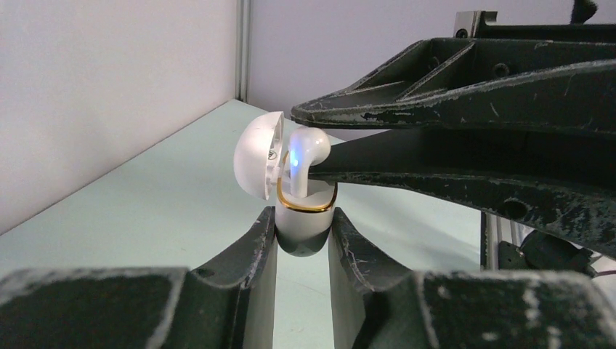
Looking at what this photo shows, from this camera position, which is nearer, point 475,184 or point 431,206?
point 475,184

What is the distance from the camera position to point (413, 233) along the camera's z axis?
608 millimetres

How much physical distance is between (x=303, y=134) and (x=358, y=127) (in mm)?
20

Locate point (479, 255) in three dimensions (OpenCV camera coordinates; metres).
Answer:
(0.322, 0.154, 0.593)

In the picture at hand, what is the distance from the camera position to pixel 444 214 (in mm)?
666

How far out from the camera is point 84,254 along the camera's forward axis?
0.465m

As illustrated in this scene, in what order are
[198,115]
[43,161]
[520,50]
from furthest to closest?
[198,115], [43,161], [520,50]

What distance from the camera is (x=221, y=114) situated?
2.724 ft

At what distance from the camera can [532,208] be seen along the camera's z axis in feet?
0.353

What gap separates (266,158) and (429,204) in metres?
0.645

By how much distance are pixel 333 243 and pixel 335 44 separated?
72.8 cm

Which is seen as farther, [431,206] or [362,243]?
[431,206]

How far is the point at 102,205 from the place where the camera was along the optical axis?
0.539 metres

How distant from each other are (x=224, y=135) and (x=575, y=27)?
71.4 cm

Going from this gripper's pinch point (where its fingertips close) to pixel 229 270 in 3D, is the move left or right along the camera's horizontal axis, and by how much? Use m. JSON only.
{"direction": "left", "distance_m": 0.018}

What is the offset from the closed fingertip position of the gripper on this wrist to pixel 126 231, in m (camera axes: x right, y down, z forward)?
(-0.299, 0.073, 0.357)

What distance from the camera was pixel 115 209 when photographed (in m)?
0.538

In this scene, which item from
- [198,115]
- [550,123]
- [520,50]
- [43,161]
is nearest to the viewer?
[550,123]

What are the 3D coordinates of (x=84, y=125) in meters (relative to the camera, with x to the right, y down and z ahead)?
(-0.387, -0.085, 0.531)

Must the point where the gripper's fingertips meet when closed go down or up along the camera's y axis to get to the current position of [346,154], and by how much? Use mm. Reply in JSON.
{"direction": "up", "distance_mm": 27}

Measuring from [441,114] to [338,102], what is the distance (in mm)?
38

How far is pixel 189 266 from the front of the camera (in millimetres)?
478

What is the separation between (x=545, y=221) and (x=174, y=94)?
731 millimetres

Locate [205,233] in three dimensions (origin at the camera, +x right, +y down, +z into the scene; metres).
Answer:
(-0.177, 0.099, 0.530)

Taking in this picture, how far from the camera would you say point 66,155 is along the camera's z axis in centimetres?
52.2

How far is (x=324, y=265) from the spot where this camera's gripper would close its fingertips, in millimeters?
395
